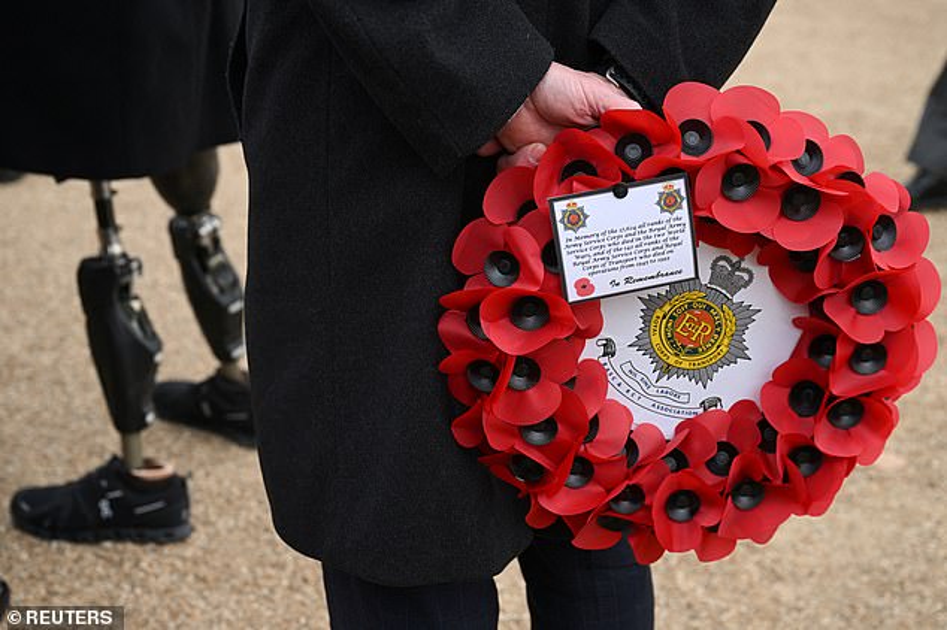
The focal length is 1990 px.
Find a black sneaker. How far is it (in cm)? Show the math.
Position in the image: (106, 508)
Edges: (11, 509), (188, 506)
Size in pixels = sqrt((188 - 11)**2 + (509 - 506)**2) = 177 px
Physical size ~ 25.9 cm
Distance from the camera = focal length * physical size / size in pixels = 1990 * 25.9 / 177 = 291.2 cm
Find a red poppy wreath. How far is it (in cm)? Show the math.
Position in the image: (743, 339)
Edges: (478, 451), (908, 209)
Size in pixels = sqrt((908 - 478)**2 + (451 - 209)**2) = 493 px
Physical size ~ 46.4 cm
Distance from the camera = focal length * physical size / size in pixels = 1990 * 46.4 / 493 = 187.3 cm
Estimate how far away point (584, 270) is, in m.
1.812
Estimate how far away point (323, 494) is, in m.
1.883
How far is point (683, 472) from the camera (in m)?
1.890
